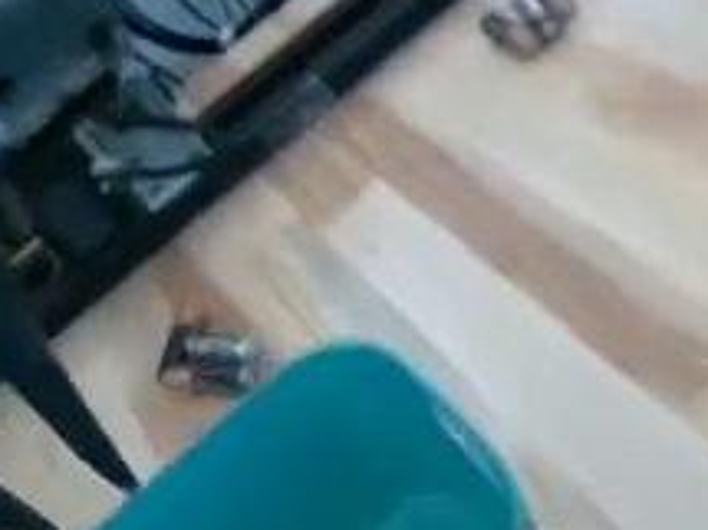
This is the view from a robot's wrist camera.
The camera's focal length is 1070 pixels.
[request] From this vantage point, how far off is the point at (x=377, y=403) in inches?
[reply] 14.7 inches
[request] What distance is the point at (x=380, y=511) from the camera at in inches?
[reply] 15.7 inches
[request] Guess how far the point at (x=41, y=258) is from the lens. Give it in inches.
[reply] 27.3 inches
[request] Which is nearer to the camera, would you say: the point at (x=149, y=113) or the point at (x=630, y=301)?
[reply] the point at (x=630, y=301)
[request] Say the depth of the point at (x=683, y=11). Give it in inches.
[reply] 21.5 inches
